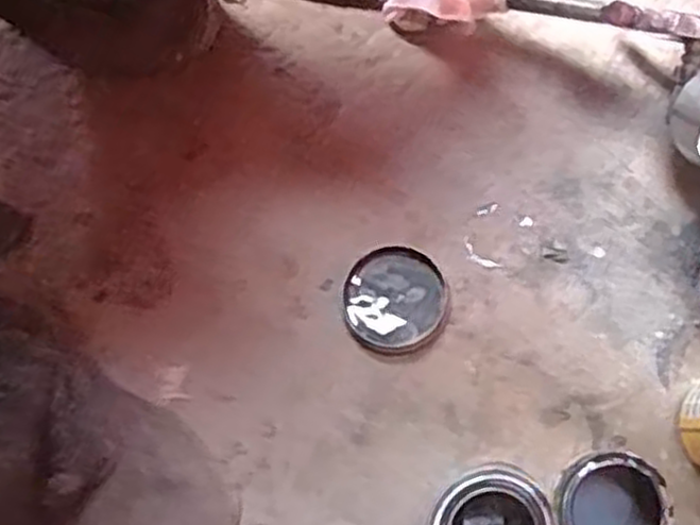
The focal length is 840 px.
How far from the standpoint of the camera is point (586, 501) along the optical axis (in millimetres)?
559

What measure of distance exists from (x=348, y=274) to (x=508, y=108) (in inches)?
7.03

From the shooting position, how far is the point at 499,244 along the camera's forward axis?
2.050 feet

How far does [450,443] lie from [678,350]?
7.13 inches

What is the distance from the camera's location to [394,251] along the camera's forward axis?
0.63 meters

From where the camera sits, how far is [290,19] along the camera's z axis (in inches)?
27.08

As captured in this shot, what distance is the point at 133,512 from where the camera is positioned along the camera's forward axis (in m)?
0.59

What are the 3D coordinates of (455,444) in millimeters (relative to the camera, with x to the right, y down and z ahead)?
(77, 132, 598)

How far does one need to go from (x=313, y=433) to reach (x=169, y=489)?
101mm

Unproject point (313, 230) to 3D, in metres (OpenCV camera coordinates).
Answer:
(-0.023, -0.024, 0.647)

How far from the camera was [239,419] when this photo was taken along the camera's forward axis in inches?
25.11

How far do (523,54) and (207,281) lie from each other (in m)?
0.30

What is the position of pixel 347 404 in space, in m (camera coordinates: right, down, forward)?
(0.001, 0.104, 0.624)

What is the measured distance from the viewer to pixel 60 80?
0.71 m

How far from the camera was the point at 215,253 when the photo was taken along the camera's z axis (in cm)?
66.0

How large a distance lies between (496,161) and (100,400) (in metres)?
0.32

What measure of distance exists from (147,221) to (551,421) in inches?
13.22

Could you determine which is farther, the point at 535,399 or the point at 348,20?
the point at 348,20

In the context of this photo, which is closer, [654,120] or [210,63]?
[654,120]

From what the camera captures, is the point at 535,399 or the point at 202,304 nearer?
the point at 535,399

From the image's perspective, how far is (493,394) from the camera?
602 mm
